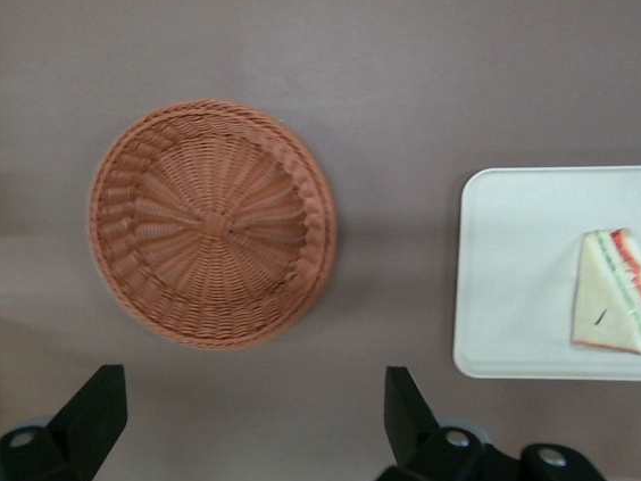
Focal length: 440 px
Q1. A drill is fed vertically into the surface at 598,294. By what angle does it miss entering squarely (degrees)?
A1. 0

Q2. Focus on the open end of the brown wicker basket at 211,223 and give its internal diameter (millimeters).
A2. 275

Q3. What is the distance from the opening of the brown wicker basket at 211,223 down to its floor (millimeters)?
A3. 46

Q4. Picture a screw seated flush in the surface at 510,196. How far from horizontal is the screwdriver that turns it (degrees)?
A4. 89

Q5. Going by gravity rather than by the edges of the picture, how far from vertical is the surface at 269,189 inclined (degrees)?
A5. 88

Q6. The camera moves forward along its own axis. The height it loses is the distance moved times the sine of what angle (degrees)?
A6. 78

